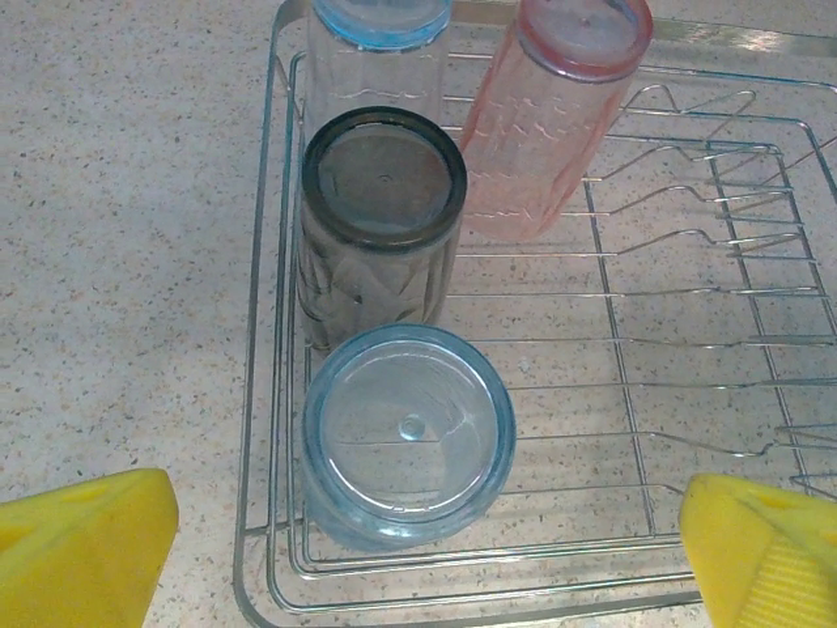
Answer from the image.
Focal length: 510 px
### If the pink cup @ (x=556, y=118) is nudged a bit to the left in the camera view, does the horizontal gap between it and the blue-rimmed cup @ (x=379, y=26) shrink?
Yes

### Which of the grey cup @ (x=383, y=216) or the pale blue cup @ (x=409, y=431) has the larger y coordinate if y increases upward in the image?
The grey cup

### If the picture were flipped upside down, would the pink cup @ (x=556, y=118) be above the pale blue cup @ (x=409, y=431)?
No

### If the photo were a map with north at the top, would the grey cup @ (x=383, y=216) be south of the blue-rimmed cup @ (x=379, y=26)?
Yes

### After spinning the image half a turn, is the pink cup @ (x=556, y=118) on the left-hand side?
Yes

